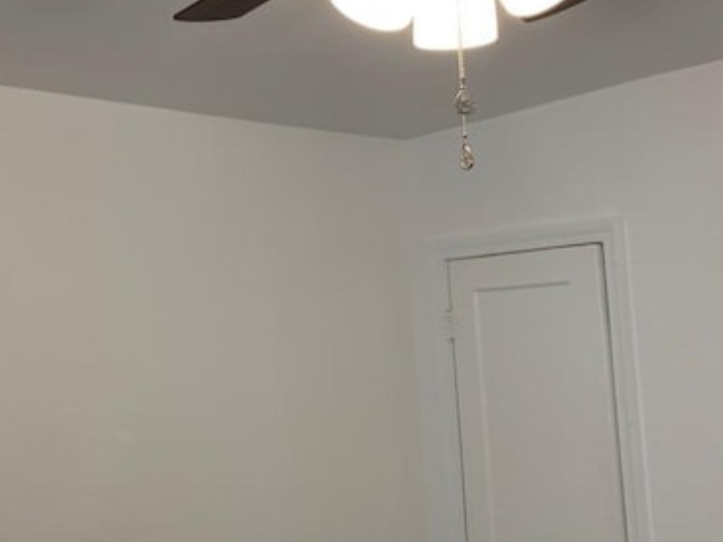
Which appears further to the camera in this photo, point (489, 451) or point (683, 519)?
point (489, 451)

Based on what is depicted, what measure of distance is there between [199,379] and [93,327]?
1.19ft

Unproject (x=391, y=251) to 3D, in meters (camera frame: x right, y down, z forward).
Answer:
(0.10, -0.07, 3.15)

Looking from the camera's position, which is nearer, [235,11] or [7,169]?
[235,11]

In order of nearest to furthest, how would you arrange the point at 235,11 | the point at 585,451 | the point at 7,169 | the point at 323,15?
the point at 235,11
the point at 323,15
the point at 7,169
the point at 585,451

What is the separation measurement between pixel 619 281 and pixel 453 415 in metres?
0.75

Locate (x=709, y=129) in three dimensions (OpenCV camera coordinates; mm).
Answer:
(890, -369, 2463)

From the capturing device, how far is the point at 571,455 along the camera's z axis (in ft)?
9.05

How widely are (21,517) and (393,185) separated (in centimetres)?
163

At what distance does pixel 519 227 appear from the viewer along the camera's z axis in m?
2.87

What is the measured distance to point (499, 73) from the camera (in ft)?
7.97

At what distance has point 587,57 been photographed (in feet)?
7.65

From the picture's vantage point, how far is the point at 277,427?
2770mm

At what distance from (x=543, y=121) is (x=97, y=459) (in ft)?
5.29

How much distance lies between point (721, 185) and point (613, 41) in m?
0.50

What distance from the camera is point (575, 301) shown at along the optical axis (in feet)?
8.98

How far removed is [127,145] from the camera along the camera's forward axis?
2499 mm

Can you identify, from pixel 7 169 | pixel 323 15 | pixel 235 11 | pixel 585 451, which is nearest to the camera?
pixel 235 11

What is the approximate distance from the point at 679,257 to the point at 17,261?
1725 mm

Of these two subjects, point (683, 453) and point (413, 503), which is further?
point (413, 503)

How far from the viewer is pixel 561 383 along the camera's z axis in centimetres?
278

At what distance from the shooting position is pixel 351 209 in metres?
3.05

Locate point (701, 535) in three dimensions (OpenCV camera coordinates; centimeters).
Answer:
(85, 67, 247)
